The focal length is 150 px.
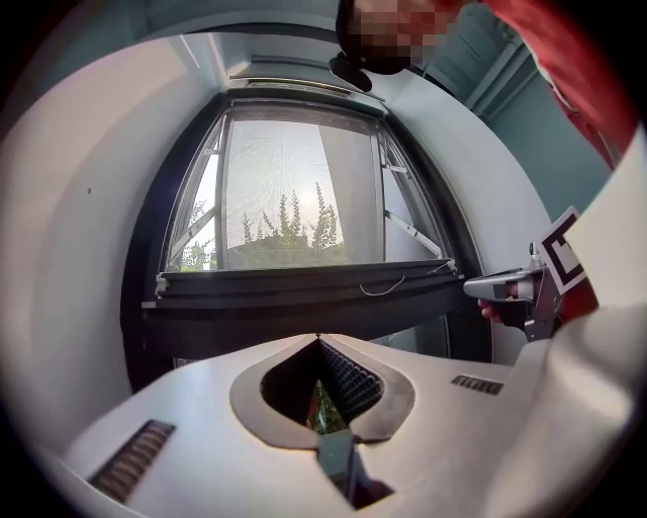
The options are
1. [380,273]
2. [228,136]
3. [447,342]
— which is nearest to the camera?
[380,273]

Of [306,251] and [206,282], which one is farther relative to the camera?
[306,251]

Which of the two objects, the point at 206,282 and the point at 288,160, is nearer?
the point at 206,282

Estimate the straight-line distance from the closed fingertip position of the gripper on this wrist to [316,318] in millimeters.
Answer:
123

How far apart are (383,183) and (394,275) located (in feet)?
1.755

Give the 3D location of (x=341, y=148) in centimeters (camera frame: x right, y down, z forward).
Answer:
(9.0, -50.3, 59.4)

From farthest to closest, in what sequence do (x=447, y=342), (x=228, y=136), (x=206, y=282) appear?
1. (x=228, y=136)
2. (x=447, y=342)
3. (x=206, y=282)

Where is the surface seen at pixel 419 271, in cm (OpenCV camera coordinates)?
(21.0, 2.5, 29.5)

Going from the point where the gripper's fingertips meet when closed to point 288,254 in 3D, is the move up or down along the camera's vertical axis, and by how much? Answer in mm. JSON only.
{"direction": "up", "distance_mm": 75}

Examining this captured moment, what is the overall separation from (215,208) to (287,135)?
16.45 inches

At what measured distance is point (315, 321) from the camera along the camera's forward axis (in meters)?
0.225

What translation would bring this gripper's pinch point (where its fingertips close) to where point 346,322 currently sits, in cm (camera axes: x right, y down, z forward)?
(3.3, 4.7, 12.6)

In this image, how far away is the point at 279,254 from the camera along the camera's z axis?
1.873 feet

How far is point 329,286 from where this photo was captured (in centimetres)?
23.6

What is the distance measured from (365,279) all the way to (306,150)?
0.592m

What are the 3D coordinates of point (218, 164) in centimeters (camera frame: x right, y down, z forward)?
(-37.3, -35.0, 44.3)

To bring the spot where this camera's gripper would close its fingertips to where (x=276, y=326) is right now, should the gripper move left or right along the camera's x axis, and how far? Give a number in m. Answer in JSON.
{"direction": "left", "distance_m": 0.074}

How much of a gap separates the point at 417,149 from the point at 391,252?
430 mm

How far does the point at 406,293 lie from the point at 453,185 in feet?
1.308

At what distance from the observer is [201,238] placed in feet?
1.238

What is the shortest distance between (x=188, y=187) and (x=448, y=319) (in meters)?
0.797

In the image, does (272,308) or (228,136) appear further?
(228,136)

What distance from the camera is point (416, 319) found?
27.4 centimetres

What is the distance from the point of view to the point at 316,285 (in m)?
0.232

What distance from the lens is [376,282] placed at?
26.0cm

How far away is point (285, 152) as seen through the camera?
535 mm

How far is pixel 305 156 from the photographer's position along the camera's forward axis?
55.8cm
